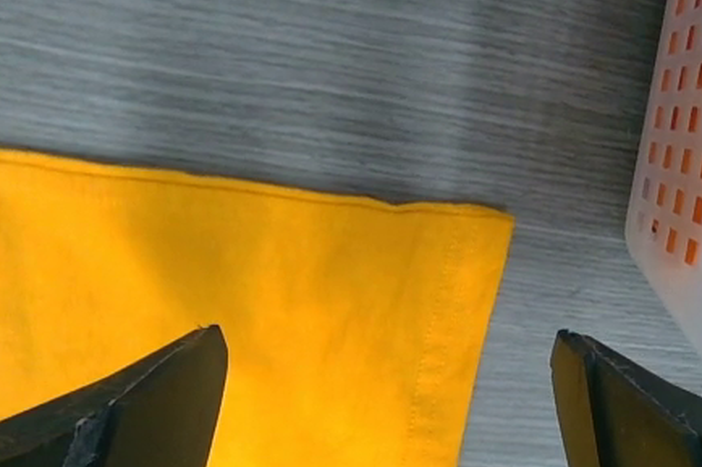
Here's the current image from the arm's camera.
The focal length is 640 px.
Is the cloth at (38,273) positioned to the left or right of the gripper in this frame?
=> left
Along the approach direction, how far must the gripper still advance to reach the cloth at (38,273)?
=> 3.6 cm
